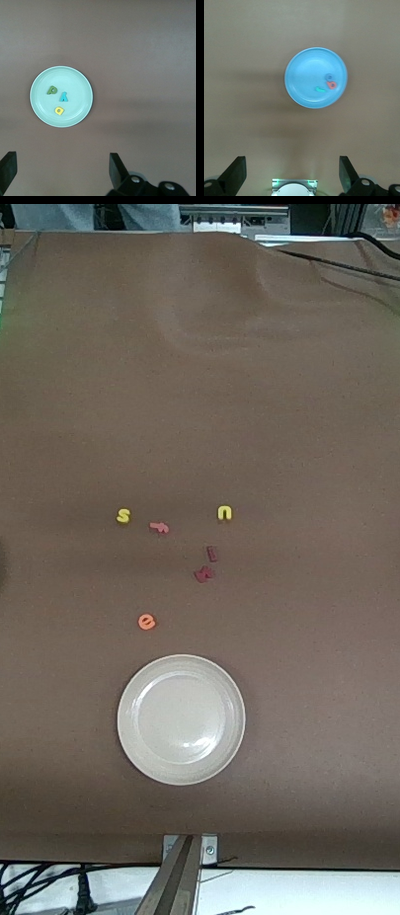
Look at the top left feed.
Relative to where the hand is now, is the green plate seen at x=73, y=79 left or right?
Pretty sure it's right.

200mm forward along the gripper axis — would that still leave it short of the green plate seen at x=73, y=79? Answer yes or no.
yes

